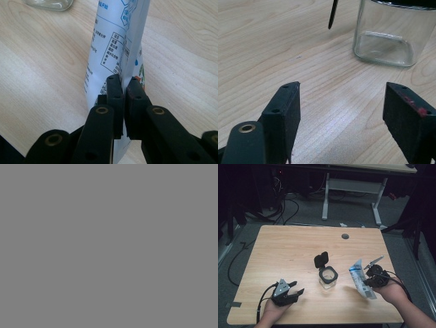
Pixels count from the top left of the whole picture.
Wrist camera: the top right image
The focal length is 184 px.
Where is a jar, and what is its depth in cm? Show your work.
Pixel: (390, 33)
Endpoints: (357, 15), (433, 26)
Size in pixels = √((433 − 357)² + (26 − 15)²) = 77 px
Real size ≈ 7.0 cm
Distance from the camera = focal length × real size / size in pixels = 184 × 7.0 / 77 = 16.7 cm
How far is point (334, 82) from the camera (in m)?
0.180
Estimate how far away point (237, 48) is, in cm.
21.2
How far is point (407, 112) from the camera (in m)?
0.078
